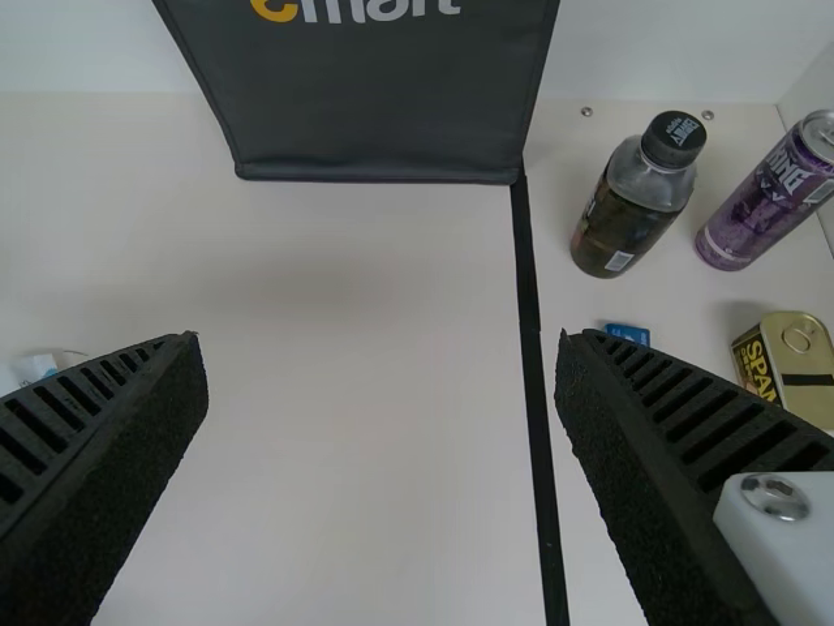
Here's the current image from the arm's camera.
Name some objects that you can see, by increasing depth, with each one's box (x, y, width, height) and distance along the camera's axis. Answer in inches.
1. plastic bottle: [571, 111, 135, 167]; 15.0 in
2. purple beverage can: [695, 111, 139, 160]; 15.2 in
3. gold spam can: [731, 312, 103, 118]; 16.5 in
4. black emart bag: [154, 0, 405, 184]; 17.3 in
5. small white packet: [9, 351, 78, 36]; 17.7 in
6. small blue packet: [605, 323, 45, 24]; 17.9 in

